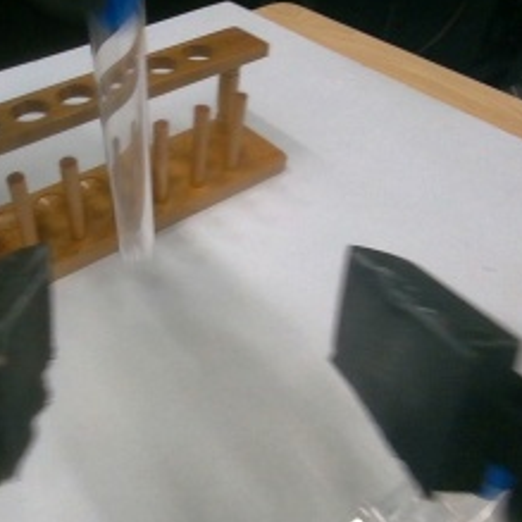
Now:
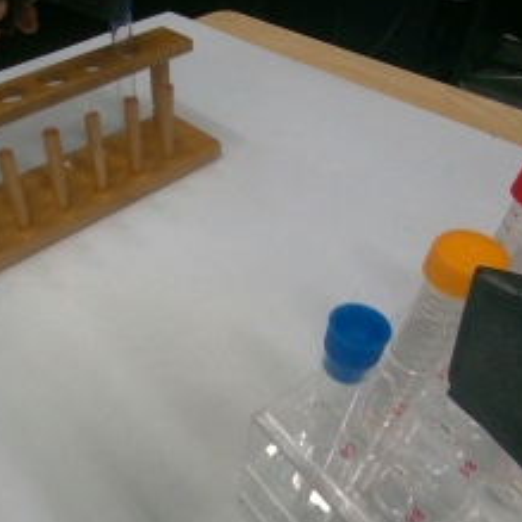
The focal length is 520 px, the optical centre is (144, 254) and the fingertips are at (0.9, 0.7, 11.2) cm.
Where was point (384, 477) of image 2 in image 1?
out of view
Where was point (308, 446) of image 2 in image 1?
out of view
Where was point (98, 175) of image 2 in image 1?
[160, 185]
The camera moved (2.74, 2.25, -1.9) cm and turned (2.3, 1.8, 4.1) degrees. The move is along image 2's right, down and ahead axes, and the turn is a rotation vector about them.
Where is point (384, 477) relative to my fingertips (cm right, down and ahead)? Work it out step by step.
Match in image 1: out of view, so can't triangulate
Depth ≈ 15.8 cm
Right of the camera ≈ 7.4 cm
Down from the camera ≈ 6.9 cm
Offset = (right, down, depth) - fingertips = (7.4, 6.9, 15.8) - (0.9, 0.7, 11.2) = (6.5, 6.2, 4.6) cm
Between the fingers? no
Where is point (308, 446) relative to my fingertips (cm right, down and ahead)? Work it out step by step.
Match in image 1: out of view, so can't triangulate
Depth ≈ 16.5 cm
Right of the camera = (x - centre x) × depth / focal length = (308 - 144) × 16.5 / 520 = 5.2 cm
Down from the camera = (y - centre y) × depth / focal length = (446 - 254) × 16.5 / 520 = 6.1 cm
Offset = (right, down, depth) - fingertips = (5.2, 6.1, 16.5) - (0.9, 0.7, 11.2) = (4.3, 5.4, 5.3) cm
Between the fingers? no
